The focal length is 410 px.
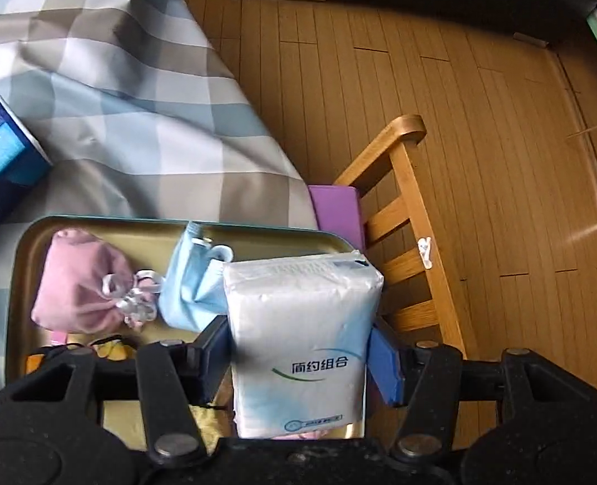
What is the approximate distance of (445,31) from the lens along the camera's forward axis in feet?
3.351

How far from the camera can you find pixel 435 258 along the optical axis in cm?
31.7

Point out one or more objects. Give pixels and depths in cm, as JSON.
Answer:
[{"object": "light blue face mask", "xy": [191, 292], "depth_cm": 28.3}, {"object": "tray", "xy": [18, 292], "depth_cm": 29.1}, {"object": "white tissue pack", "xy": [302, 337], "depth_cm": 12.4}, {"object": "wooden chair", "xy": [408, 220], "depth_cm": 35.4}, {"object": "checked tablecloth", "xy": [40, 25], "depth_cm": 37.5}, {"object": "pink pouch", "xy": [79, 287], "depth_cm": 27.6}]

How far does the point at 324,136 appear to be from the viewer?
0.857 metres

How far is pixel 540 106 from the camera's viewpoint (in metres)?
1.017

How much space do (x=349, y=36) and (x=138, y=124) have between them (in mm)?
760

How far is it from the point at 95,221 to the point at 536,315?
90.2 cm

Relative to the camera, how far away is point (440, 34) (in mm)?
1013

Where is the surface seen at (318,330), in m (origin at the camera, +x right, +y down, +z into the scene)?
(0.006, 0.027, 0.124)

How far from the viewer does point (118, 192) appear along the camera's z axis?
1.144 feet

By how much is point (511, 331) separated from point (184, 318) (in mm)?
770

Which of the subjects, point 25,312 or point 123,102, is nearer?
point 25,312

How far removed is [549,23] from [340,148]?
0.826 m

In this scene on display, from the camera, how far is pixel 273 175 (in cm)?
37.6

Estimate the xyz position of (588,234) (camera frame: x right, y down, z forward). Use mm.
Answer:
(784, -13, 929)

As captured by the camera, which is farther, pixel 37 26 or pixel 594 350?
pixel 594 350

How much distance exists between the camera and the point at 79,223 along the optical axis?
31.1 centimetres

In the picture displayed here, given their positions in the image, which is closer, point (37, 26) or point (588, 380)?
point (37, 26)
